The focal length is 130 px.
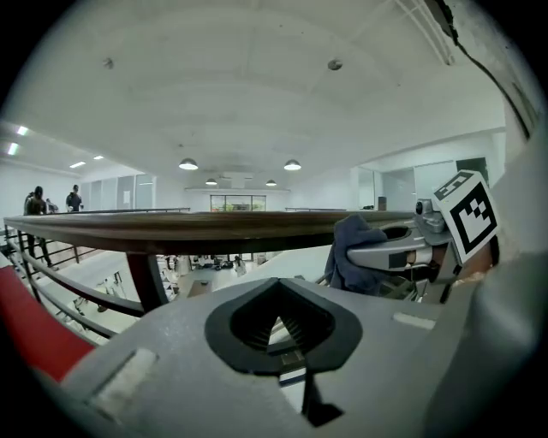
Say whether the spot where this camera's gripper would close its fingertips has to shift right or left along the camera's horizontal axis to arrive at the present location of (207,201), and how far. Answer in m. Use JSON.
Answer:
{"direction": "left", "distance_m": 4.062}

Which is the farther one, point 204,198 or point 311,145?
point 204,198

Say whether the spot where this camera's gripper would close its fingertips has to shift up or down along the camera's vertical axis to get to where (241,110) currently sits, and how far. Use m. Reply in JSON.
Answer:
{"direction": "up", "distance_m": 2.727}

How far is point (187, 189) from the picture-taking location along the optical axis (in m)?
6.27

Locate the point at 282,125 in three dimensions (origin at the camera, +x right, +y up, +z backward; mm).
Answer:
(178, 2650, -3344)

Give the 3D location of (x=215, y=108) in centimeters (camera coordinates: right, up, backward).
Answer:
(-150.8, 265.3, -247.2)

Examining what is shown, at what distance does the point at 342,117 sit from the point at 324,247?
3508 millimetres

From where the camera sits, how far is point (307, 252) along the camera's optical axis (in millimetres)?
1932

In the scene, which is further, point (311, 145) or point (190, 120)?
point (311, 145)

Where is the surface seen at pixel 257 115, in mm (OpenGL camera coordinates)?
(-520, 2670, -2943)

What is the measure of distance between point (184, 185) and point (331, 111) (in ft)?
24.79

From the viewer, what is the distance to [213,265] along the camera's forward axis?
712.1cm

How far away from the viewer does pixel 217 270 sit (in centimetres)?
687.1

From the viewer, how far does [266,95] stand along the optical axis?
2300 mm

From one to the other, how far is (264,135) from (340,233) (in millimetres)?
4512

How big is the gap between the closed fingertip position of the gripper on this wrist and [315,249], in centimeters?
200.8

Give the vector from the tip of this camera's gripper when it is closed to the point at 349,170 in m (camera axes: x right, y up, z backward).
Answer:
(2.112, 1.377, -3.281)

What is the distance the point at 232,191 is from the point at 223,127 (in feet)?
14.35

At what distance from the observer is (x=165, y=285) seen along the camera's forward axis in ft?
12.13

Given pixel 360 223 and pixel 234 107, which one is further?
pixel 234 107

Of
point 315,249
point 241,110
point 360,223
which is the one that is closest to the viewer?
point 360,223

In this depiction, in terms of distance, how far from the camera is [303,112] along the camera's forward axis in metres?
2.83

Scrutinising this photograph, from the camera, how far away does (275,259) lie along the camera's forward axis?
1.81 m

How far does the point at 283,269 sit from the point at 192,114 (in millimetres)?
4120

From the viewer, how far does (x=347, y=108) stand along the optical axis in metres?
2.49

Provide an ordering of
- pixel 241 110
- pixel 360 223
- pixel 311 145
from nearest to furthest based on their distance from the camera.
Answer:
pixel 360 223
pixel 241 110
pixel 311 145

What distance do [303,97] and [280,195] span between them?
242.85 inches
